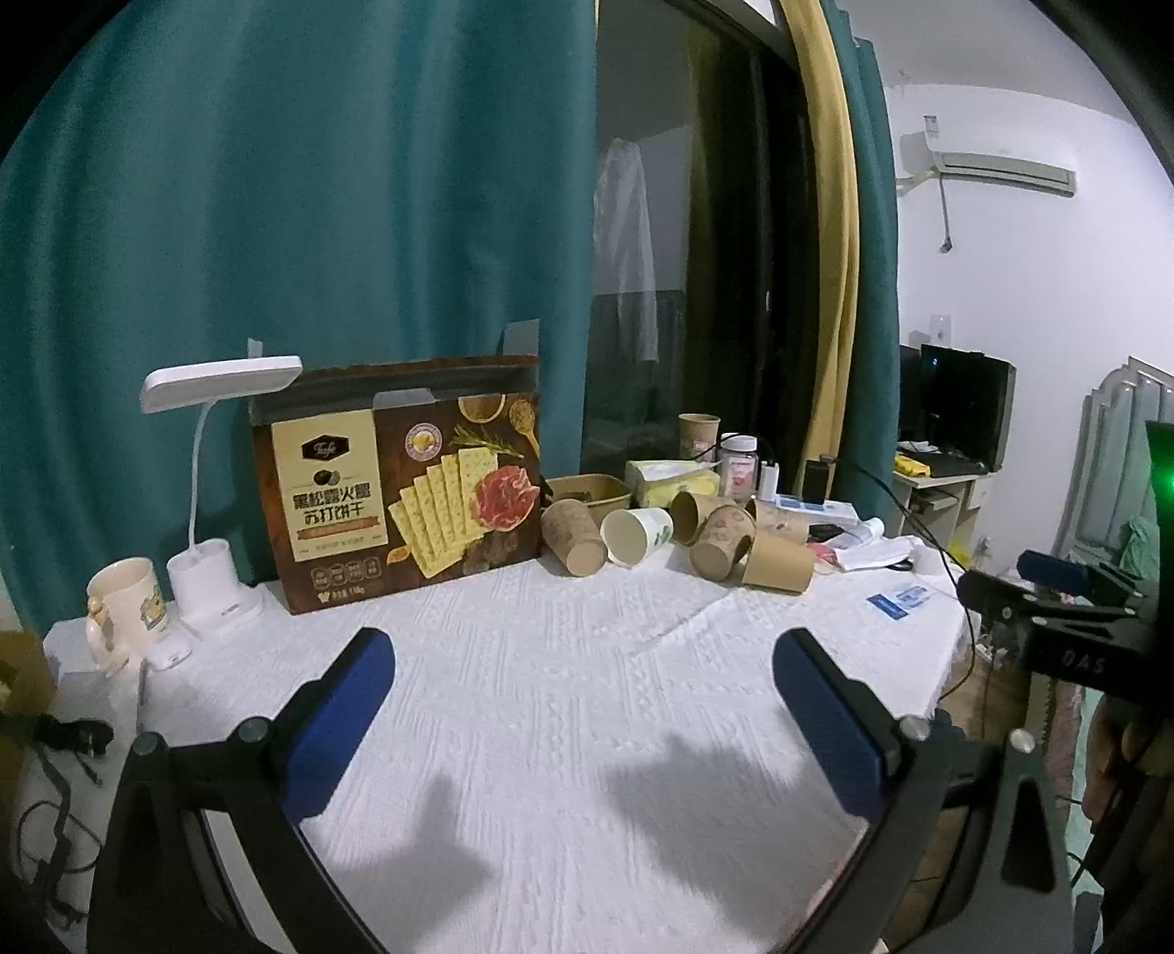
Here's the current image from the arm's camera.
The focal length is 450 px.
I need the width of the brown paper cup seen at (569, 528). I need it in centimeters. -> Close to 6.5 cm.
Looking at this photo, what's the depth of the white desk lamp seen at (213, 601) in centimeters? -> Depth: 38.9 cm.
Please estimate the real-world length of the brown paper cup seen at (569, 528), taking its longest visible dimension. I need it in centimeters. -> Roughly 10.6 cm at its longest.
